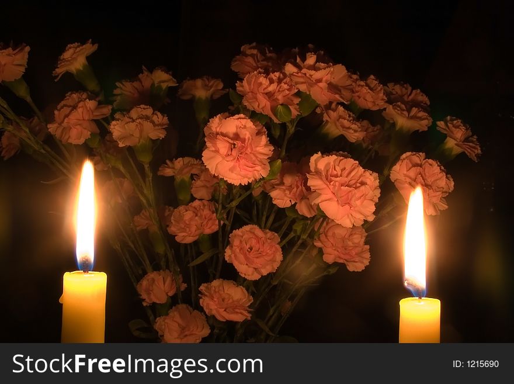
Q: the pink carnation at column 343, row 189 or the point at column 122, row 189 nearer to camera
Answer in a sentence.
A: Of the pink carnation at column 343, row 189 and the point at column 122, row 189, the shallower in depth is the pink carnation at column 343, row 189.
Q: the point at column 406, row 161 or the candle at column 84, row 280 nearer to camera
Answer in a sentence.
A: Of the point at column 406, row 161 and the candle at column 84, row 280, the shallower in depth is the candle at column 84, row 280.
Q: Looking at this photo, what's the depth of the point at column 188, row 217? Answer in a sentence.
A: The point at column 188, row 217 is at a depth of 556 millimeters.
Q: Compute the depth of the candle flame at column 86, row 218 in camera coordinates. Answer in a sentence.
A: Seen from the camera, the candle flame at column 86, row 218 lies at a depth of 480 millimeters.
